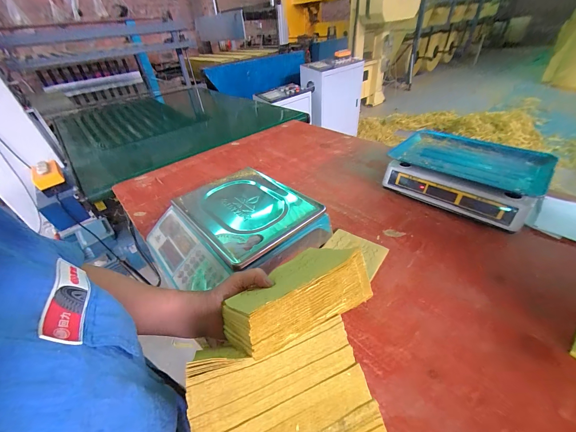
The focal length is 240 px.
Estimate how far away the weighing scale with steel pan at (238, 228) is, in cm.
54.8
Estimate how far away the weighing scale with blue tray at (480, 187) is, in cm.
65.9
